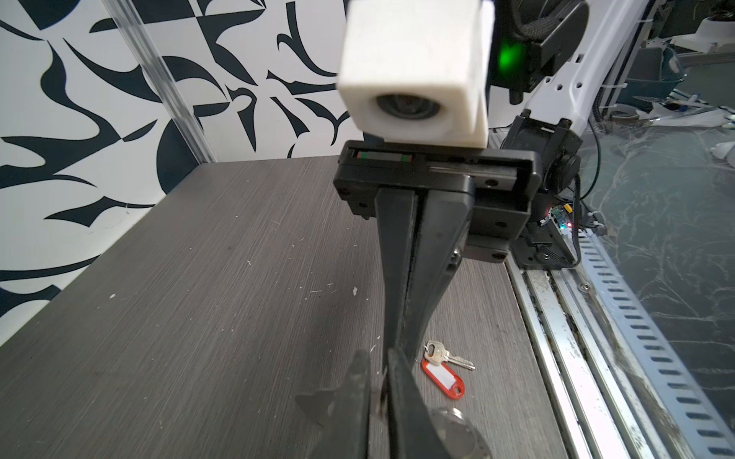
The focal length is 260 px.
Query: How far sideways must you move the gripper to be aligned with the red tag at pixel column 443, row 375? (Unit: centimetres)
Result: right: 7.2 cm
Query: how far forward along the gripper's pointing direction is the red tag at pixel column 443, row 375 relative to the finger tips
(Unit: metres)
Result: 0.107 m
